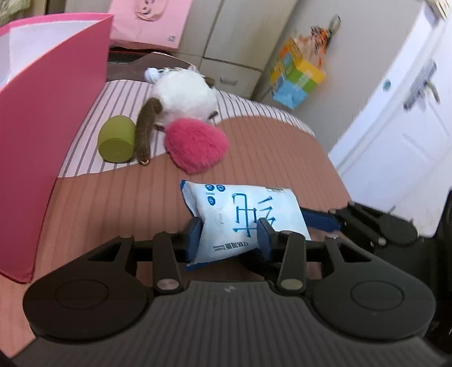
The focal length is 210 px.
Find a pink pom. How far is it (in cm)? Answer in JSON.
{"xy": [195, 144], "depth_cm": 18.9}
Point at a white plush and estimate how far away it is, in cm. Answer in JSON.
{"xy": [184, 93], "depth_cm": 19.9}
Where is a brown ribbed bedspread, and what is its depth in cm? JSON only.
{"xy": [138, 200], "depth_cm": 16.7}
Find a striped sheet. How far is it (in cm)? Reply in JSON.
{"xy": [121, 97], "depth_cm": 24.7}
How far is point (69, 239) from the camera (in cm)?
12.0
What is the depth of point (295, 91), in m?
0.68
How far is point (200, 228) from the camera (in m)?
0.14
